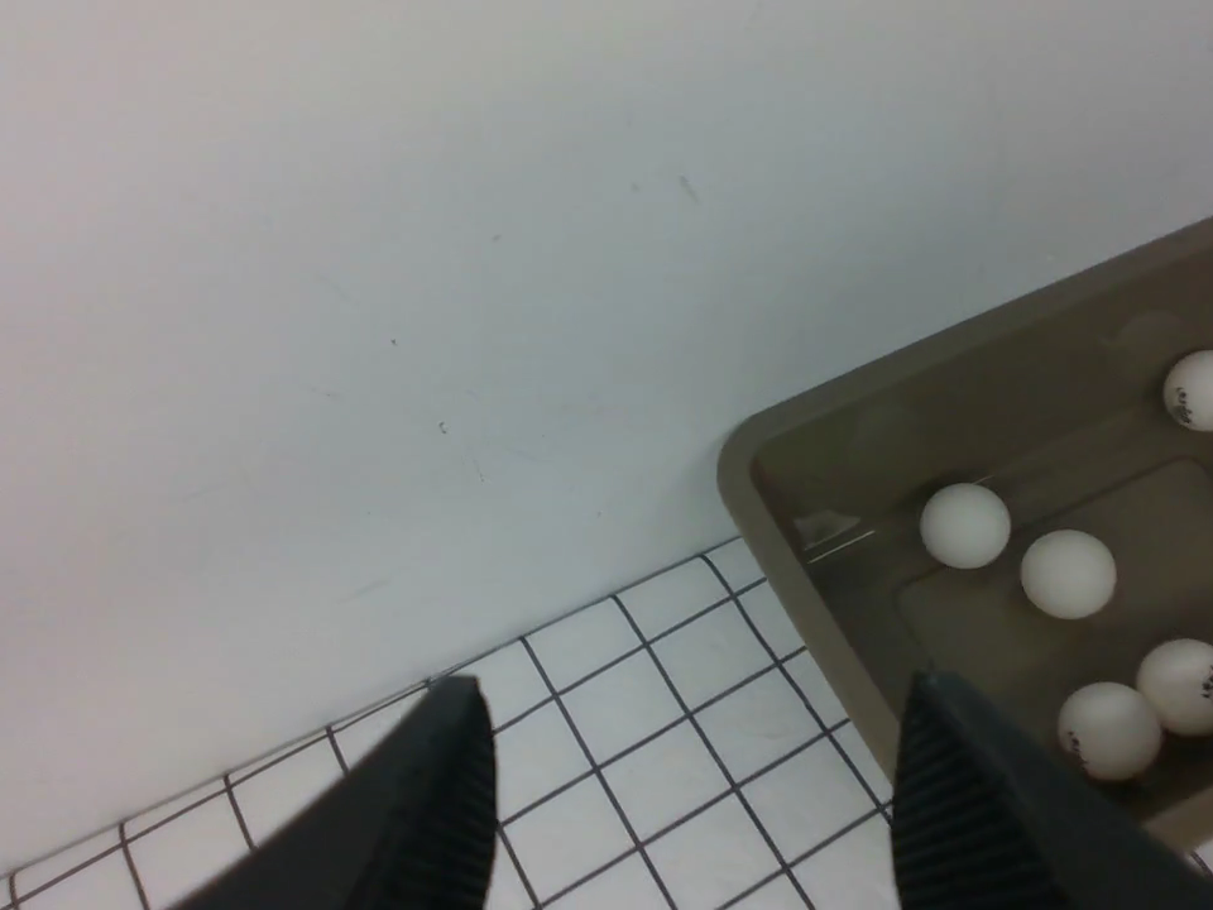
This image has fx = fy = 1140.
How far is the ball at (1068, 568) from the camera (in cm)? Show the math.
Actual span ≈ 4.0 cm
Edges: (1068, 530), (1068, 618)
Span in the image = 618 - 530 = 88 px
Distance from the camera = focal length * actual span / span in the image = 1140 * 4.0 / 88 = 51.8 cm
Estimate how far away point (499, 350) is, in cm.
37.9
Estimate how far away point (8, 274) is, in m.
0.278
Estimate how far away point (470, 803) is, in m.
0.105
